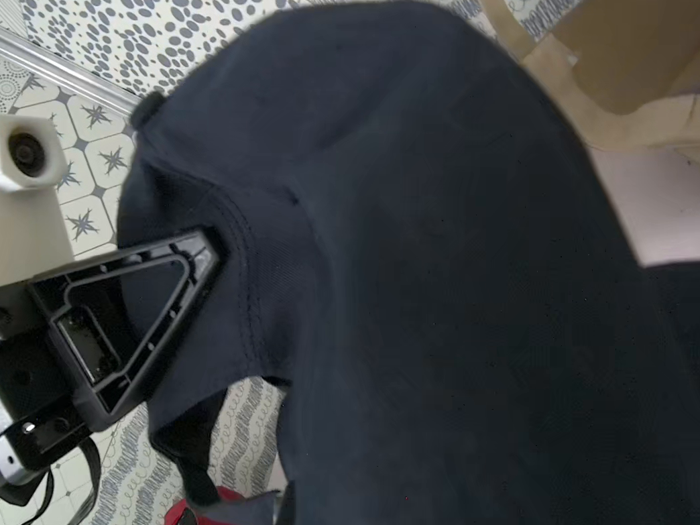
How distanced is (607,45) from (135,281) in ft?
1.13

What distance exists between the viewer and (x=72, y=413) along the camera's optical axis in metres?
0.18

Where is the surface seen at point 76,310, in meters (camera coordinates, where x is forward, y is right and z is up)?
(0.174, -0.112, -0.018)

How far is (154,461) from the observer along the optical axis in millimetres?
703

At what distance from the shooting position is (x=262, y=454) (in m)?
0.78

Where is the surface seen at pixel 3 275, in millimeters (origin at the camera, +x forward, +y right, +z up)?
(187, -155, -5)

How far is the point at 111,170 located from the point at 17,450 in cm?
67.8

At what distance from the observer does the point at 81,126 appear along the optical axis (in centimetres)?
71.9

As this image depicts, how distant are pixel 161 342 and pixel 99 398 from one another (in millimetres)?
32

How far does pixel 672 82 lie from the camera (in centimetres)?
31.9

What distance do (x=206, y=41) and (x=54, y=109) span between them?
0.33 m

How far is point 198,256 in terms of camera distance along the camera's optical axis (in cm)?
16.8

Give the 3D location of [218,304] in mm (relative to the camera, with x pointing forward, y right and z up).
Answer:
(174, -52, -15)

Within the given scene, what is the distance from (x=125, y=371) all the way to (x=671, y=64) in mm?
383

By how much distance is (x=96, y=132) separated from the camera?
2.395 ft

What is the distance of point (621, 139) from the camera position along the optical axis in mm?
304

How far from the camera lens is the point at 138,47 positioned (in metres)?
0.62

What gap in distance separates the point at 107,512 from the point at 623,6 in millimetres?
832
